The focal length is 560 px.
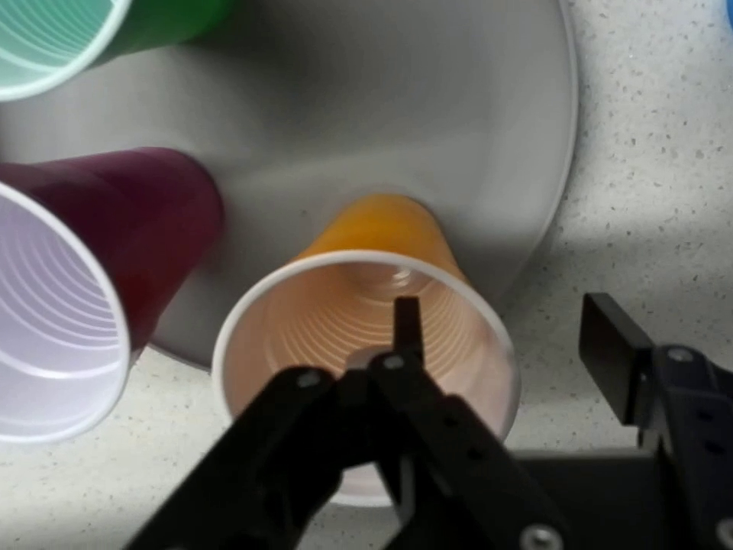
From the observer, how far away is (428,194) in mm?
262

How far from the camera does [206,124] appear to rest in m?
0.26

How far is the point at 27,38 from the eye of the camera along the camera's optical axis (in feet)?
0.56

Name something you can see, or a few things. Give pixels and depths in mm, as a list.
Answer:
- grey plate [366,114]: 252 mm

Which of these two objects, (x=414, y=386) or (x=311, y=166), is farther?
(x=311, y=166)

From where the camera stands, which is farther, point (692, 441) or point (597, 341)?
point (597, 341)

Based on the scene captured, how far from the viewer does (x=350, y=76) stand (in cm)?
24.7

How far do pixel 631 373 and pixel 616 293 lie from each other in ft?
0.52

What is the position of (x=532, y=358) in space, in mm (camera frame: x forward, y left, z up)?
(293, -88, -45)

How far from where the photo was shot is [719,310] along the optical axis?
0.27 metres

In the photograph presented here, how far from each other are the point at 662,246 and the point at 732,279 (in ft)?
0.13

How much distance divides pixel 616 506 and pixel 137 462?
32.4 cm

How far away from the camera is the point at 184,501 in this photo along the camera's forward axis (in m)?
0.09

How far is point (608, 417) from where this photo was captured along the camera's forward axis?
300mm

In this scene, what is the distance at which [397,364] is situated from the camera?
4.90 inches

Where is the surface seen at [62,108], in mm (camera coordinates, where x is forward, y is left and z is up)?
(267, 140, 77)

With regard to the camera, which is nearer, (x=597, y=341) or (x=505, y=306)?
(x=597, y=341)

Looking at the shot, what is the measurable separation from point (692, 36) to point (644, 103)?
0.03 metres
